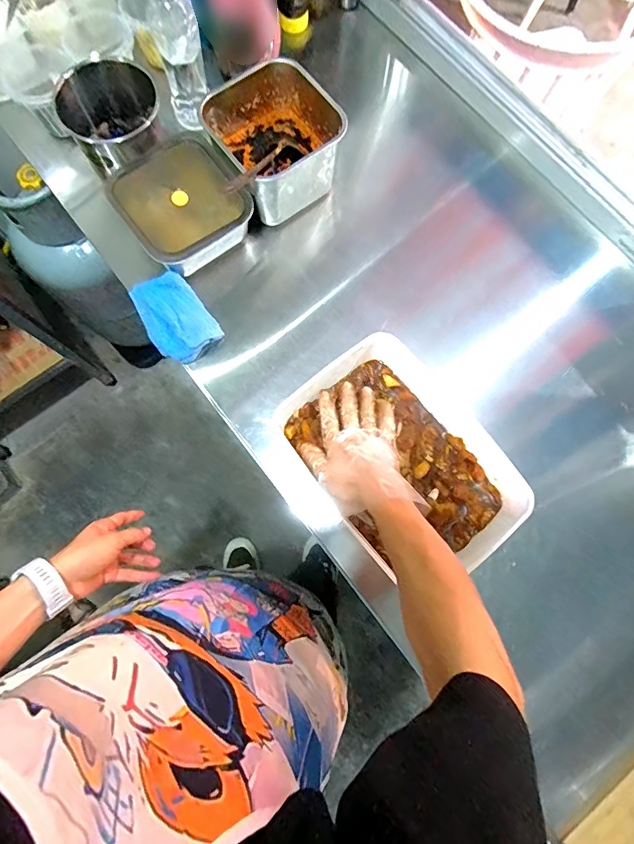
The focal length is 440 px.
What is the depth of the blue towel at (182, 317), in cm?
68.2
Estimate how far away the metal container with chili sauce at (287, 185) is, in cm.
68.6
